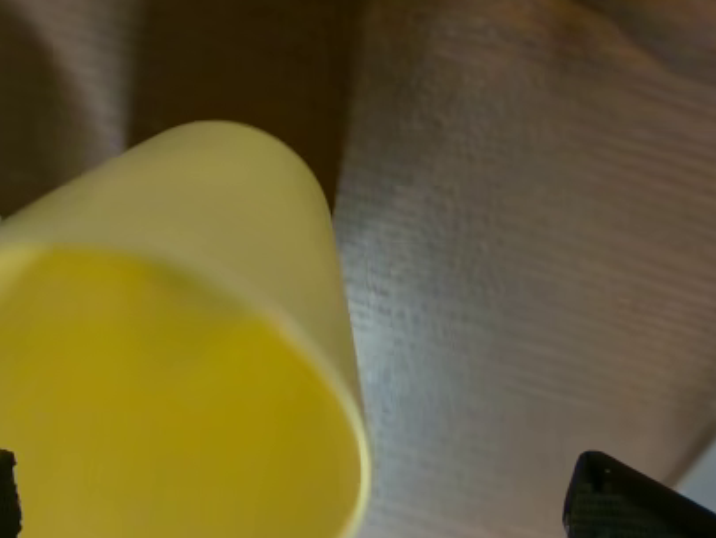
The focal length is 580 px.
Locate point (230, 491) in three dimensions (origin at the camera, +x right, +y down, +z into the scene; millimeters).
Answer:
(-27, 46, 117)

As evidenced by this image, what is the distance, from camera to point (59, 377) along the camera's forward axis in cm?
11.3

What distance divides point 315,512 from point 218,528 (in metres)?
0.022

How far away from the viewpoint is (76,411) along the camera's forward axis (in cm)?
11.4

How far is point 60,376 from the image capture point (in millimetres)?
114

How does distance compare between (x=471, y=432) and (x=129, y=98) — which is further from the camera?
(x=471, y=432)

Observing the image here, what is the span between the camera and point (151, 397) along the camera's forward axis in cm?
12.9

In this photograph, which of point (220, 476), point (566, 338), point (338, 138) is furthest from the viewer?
point (566, 338)

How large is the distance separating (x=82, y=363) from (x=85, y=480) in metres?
0.025

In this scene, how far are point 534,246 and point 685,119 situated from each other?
0.143 feet

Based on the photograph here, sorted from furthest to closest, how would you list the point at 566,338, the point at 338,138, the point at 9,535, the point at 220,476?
1. the point at 566,338
2. the point at 338,138
3. the point at 220,476
4. the point at 9,535

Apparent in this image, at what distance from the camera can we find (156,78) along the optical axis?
0.442 feet

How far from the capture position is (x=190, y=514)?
0.113 meters

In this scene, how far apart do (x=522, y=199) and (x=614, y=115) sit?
0.027 m

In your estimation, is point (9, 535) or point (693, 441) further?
point (693, 441)

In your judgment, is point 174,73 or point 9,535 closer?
point 9,535

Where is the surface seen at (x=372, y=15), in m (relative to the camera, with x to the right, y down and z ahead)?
(0.003, -0.056, 0.129)

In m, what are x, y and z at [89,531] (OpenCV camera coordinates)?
(-0.052, 0.051, 0.104)

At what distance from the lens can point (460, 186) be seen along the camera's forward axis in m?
0.150

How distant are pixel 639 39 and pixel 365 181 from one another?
2.63 inches

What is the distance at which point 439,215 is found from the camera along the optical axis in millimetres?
154

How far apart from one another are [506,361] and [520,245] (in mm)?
39

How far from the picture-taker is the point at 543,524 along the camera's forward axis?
0.216 metres
